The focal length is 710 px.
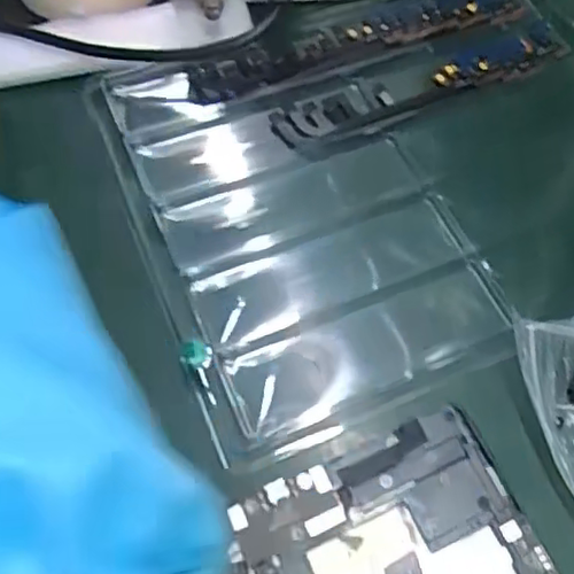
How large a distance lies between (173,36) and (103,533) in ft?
1.05

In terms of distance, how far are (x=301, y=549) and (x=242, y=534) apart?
20 millimetres

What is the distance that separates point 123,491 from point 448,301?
0.20 meters

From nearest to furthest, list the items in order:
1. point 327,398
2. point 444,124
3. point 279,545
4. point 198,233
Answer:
point 279,545, point 327,398, point 198,233, point 444,124

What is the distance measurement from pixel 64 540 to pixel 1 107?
0.30 m

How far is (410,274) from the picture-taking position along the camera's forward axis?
0.32 metres

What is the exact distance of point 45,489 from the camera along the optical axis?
0.14 metres

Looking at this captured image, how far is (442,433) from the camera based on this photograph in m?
0.26

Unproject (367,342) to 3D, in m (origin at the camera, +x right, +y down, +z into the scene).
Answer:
(0.035, 0.024, 0.304)

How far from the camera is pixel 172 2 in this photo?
40.5cm

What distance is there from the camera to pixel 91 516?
0.479 ft

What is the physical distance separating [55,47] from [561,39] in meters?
0.28

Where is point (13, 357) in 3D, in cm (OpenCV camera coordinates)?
(-5.9, 1.5, 16.4)

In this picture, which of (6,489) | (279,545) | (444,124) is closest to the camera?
(6,489)

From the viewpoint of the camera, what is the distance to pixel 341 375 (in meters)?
0.30

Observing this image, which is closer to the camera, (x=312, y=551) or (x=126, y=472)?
(x=126, y=472)

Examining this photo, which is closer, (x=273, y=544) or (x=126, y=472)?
(x=126, y=472)

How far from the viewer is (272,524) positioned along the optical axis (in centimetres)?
24.3

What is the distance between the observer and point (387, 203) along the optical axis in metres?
0.34

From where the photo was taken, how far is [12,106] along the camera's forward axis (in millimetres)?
389

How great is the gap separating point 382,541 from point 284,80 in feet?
0.79

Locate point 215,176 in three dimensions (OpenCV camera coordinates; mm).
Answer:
(-34, -54, 349)

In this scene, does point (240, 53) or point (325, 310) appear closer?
point (325, 310)
